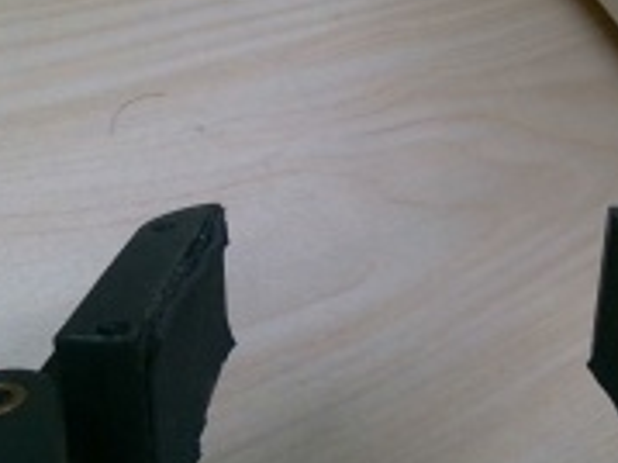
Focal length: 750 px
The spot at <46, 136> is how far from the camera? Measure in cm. 15.3 centimeters.
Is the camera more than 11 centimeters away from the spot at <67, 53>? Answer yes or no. Yes.
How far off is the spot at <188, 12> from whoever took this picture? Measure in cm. 17.4 centimeters.
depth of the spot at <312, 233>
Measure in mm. 150 millimeters.
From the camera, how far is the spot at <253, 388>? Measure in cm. 13.3 centimeters.
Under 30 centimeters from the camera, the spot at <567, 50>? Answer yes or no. Yes.
